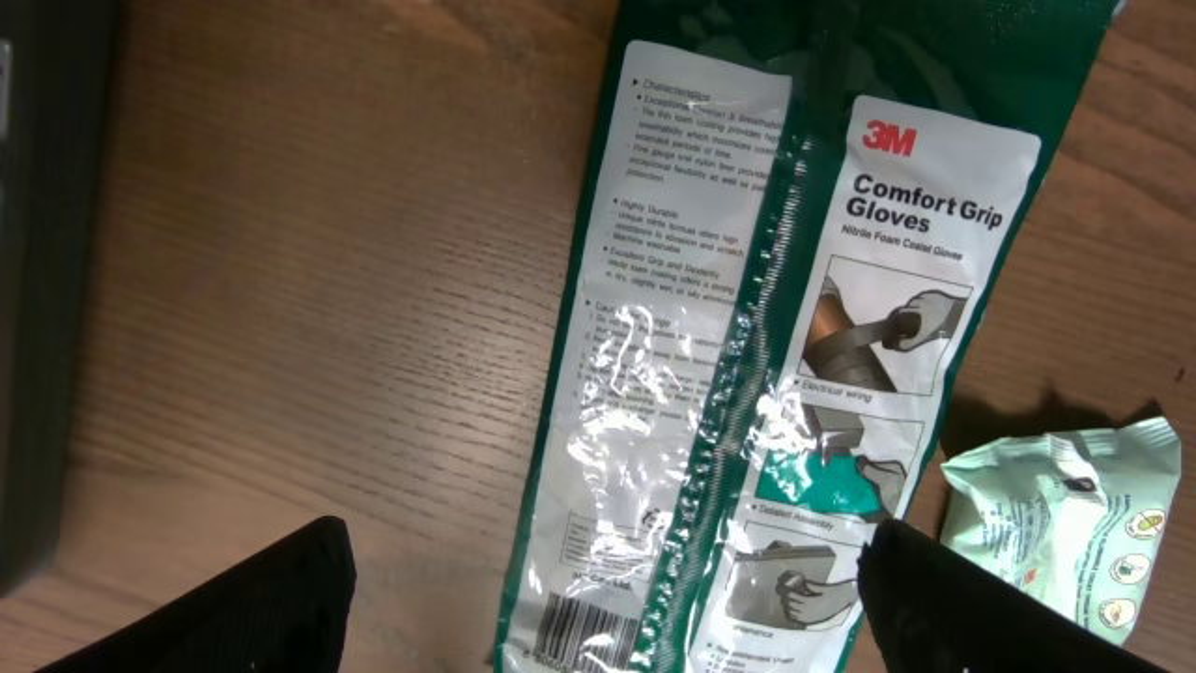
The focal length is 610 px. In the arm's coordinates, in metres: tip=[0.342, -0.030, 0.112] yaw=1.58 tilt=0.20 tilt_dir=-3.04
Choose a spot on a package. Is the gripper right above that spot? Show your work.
Package: pixel (828, 133)
Spot straight below the gripper: (606, 357)
Offset right in the picture ≈ 0.065 m
Offset up in the picture ≈ 0.070 m
Picture right, in the arm's axes = (cos(yaw), sin(yaw)) = (cos(1.58), sin(1.58)) = (-0.009, 1.000)
Picture up, in the arm's axes = (-sin(yaw), cos(yaw)) = (-1.000, -0.009)
Move = offset right × picture right + offset up × picture up = 0.065 × (-0.009, 1.000) + 0.070 × (-1.000, -0.009) = (-0.071, 0.064) m
New position = tip + move = (0.342, -0.030) + (-0.071, 0.064) = (0.271, 0.034) m
Distance to move = √((-0.071)² + 0.064²) = 0.096 m
Lined up (within 0.02 m)? 0.096 ≥ 0.02, so no
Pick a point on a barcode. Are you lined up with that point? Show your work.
Barcode: pixel (587, 636)
Spot straight below the gripper: (606, 357)
Offset right in the picture ≈ -0.007 m
Offset up in the picture ≈ -0.111 m
Picture right, in the arm's axes = (cos(yaw), sin(yaw)) = (cos(1.58), sin(1.58)) = (-0.009, 1.000)
Picture up, in the arm's axes = (-sin(yaw), cos(yaw)) = (-1.000, -0.009)
Move = offset right × picture right + offset up × picture up = -0.007 × (-0.009, 1.000) + (-0.111) × (-1.000, -0.009) = (0.111, -0.006) m
New position = tip + move = (0.342, -0.030) + (0.111, -0.006) = (0.453, -0.036) m
Distance to move = √(0.111² + (-0.006)²) = 0.111 m
Lined up (within 0.02 m)? 0.111 ≥ 0.02, so no
